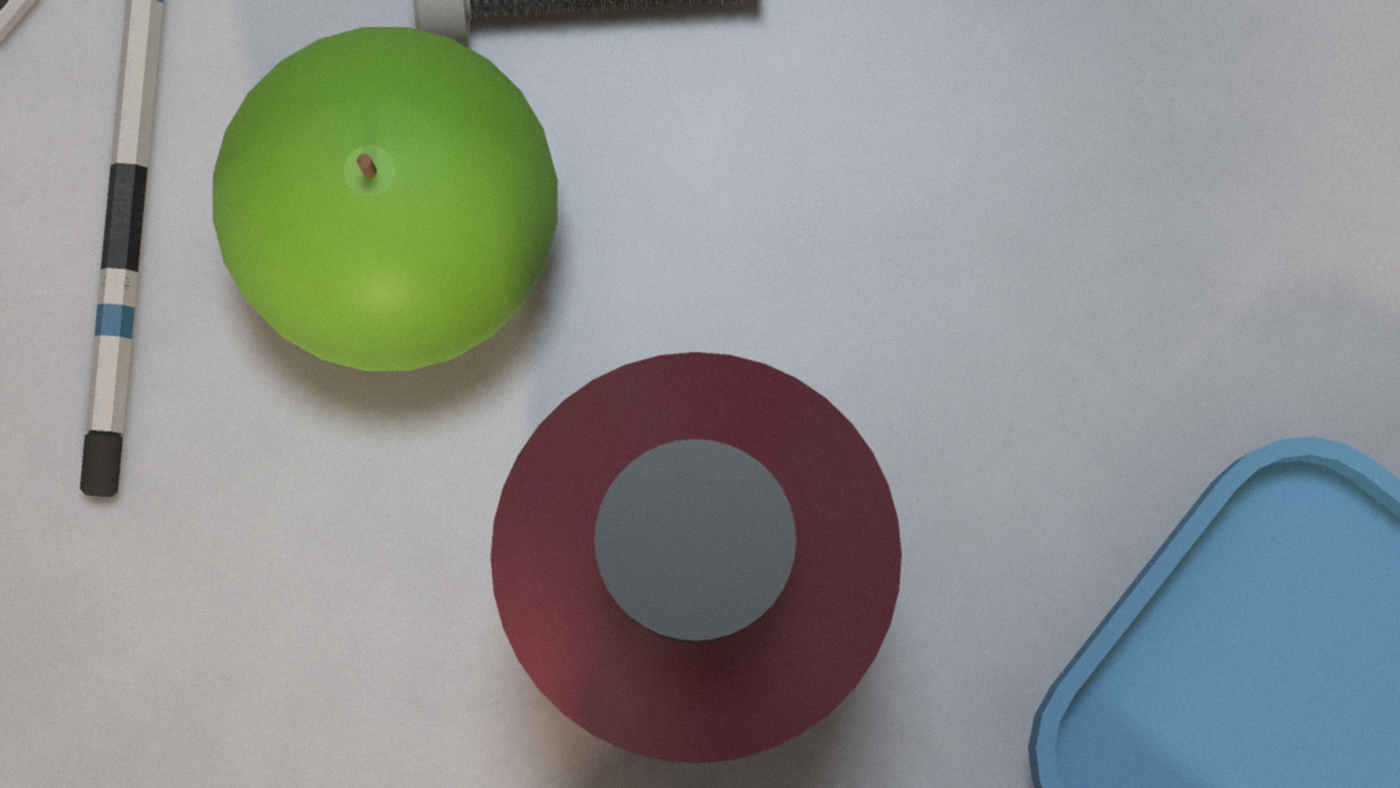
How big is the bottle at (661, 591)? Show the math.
Actual size ≈ 6.6 cm
Opposite edges: (551, 702), (840, 413)
Size in the image = √((840 - 551)² + (702 - 413)²) = 409 px
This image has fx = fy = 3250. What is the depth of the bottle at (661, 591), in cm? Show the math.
Depth = focal length × actual size / size in the image = 3250 × 6.6 / 409 = 52.4 cm
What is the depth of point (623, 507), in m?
0.484
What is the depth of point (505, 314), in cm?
59.3
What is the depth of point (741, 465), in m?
0.485
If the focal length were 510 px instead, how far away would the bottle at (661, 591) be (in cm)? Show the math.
Depth = focal length × actual size / size in the image = 510 × 6.6 / 409 = 8.2 cm
